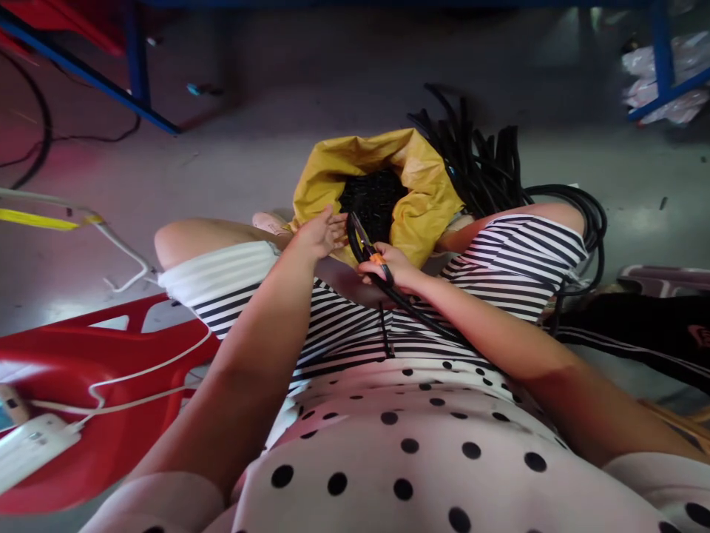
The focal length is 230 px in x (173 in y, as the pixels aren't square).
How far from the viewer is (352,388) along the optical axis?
265 millimetres

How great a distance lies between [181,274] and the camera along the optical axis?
351mm

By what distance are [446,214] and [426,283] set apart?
1.585 ft

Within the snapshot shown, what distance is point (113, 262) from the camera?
94.2cm

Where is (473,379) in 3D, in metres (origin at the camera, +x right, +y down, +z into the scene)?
(0.136, 0.170, 0.253)

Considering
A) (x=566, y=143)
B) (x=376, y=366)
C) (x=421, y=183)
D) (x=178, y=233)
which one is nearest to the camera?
(x=376, y=366)

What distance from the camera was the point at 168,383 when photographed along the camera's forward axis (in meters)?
0.449

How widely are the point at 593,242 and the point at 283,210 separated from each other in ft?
3.844

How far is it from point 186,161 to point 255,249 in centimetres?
80.1

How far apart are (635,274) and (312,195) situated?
48.12 inches

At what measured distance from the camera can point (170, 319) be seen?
902mm

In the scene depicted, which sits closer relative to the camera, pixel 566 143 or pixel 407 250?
pixel 407 250

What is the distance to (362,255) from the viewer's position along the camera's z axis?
41.3 cm

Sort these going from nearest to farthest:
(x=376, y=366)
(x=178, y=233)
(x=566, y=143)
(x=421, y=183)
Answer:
(x=376, y=366) < (x=178, y=233) < (x=421, y=183) < (x=566, y=143)

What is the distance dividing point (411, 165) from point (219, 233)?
49.1 centimetres

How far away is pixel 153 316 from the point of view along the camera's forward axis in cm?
91.6

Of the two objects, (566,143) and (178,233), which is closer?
(178,233)

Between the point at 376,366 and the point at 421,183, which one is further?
the point at 421,183

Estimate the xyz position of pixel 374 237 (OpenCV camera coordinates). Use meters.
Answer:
(0.064, -0.121, 0.726)

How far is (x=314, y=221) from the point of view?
15.83 inches

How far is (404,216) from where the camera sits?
0.627 meters

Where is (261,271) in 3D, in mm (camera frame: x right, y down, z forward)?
(-134, 8, 367)

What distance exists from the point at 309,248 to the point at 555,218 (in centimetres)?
38.3
